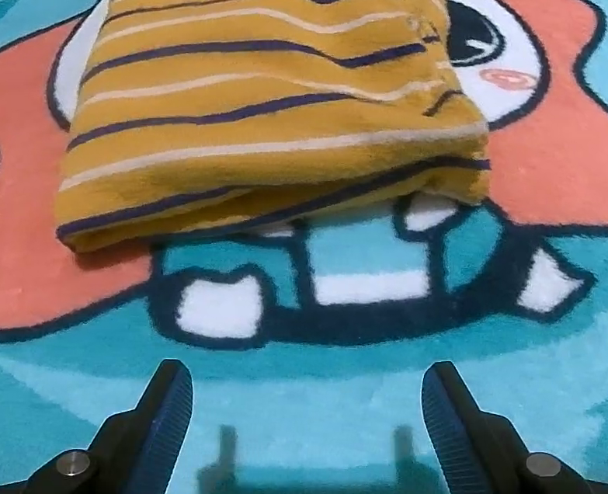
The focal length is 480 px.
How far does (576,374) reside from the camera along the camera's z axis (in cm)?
18.5

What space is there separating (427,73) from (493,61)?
0.108 m

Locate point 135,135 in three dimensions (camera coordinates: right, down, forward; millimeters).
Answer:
(-74, -48, 196)

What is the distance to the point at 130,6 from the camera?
233mm

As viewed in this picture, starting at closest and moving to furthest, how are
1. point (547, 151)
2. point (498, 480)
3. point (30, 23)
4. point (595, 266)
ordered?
point (498, 480), point (595, 266), point (547, 151), point (30, 23)

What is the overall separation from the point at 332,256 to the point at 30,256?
0.158 m

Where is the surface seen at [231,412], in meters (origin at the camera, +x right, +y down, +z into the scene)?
(-0.030, 0.068, 0.186)

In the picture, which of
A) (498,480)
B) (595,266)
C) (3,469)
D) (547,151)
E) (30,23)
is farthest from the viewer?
(30,23)

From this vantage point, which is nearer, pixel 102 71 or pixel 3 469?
pixel 3 469

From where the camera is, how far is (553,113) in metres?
0.258

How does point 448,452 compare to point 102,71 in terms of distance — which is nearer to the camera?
point 448,452

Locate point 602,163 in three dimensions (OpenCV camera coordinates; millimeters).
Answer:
(176, -49, 239)

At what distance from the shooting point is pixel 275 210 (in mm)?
215

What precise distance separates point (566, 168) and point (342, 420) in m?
0.183

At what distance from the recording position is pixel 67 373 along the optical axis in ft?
0.635

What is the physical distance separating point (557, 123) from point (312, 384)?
0.209m

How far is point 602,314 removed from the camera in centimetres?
19.7

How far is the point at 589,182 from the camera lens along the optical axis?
0.764 feet

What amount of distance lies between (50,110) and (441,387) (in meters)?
0.288

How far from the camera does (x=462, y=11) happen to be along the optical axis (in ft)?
1.008

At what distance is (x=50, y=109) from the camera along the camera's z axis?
0.274 m

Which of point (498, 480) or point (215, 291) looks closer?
point (498, 480)

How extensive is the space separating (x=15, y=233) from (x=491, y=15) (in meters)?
0.350
